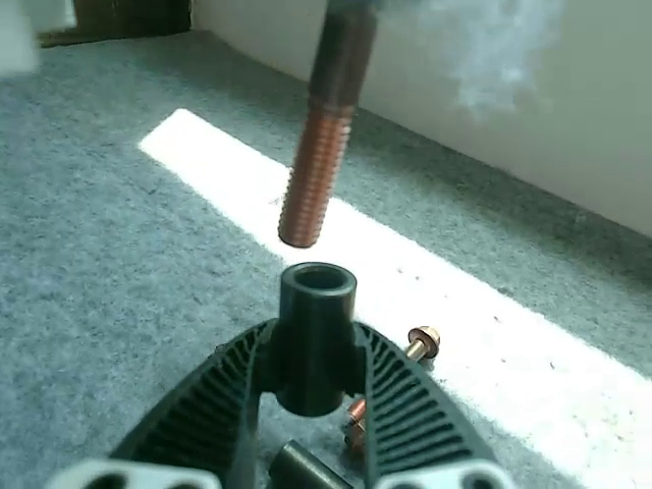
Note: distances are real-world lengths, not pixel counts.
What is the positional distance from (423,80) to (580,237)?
0.748ft

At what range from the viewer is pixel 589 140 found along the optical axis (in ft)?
1.36

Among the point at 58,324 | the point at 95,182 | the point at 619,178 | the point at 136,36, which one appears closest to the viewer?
the point at 58,324

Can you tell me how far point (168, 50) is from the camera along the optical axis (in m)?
0.63

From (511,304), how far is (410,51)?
0.996ft

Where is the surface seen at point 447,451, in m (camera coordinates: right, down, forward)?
(0.019, 0.036, 0.080)

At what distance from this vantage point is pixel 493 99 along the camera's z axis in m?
0.46

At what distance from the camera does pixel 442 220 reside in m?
0.39

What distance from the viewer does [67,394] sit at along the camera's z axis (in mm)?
223

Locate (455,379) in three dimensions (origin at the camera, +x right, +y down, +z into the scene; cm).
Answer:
(6.7, 7.7, 26.2)

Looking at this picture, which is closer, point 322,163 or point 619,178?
point 322,163

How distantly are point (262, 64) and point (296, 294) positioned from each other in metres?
0.59

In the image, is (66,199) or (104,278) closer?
(104,278)

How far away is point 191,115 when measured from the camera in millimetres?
480

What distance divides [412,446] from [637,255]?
39.2 cm

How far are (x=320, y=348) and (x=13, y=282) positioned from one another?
0.25 meters

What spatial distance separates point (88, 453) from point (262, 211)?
0.678 feet

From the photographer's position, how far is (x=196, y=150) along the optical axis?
16.69 inches

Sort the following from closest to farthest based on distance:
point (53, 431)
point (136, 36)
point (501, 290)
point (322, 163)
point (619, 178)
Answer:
point (322, 163)
point (53, 431)
point (501, 290)
point (619, 178)
point (136, 36)

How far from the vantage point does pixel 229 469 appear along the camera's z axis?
78 mm

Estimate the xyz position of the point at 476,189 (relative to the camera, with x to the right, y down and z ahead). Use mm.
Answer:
(133, -53, 440)

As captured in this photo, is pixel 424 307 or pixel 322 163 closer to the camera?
pixel 322 163

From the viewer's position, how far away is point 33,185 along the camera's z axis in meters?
0.35
